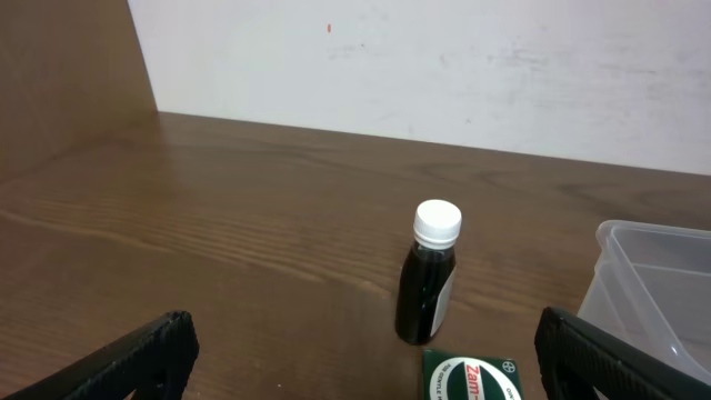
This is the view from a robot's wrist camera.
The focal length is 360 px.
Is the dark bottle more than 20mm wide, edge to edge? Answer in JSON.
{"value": true}
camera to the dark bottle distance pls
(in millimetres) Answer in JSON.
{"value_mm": 241}
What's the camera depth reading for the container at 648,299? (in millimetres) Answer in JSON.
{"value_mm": 195}
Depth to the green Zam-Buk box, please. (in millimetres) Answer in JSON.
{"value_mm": 228}
